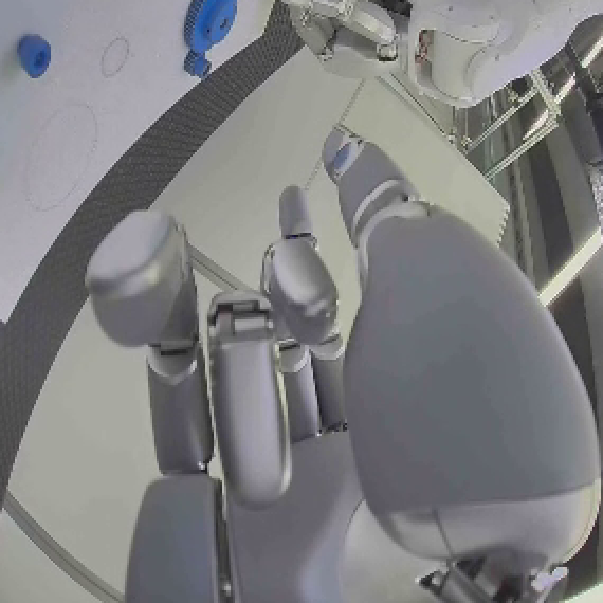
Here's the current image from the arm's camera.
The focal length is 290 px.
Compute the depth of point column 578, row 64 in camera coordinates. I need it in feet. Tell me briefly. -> Close to 1.2 ft.
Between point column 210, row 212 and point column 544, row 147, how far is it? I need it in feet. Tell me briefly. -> Straight line: 11.2 ft.
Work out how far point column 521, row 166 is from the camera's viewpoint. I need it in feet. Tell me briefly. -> Looks like 8.1 ft.
